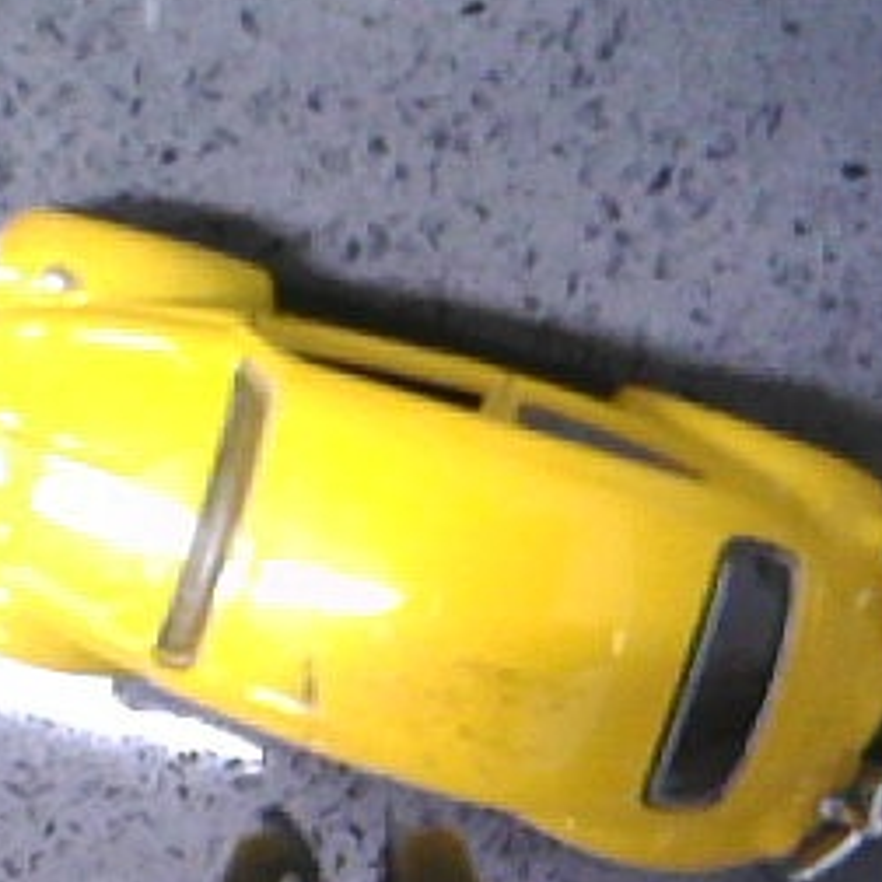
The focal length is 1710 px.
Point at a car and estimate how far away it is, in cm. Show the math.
Pixel: (635, 621)
Opposite edges: (359, 763), (492, 364)
Apparent size = √((492 − 359)² + (763 − 364)²) = 421 px
Actual size ≈ 4.1 cm
Distance = focal length × actual size / apparent size = 1710 × 4.1 / 421 = 16.7 cm
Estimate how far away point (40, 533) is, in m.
0.171
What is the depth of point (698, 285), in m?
0.189
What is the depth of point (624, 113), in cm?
18.9
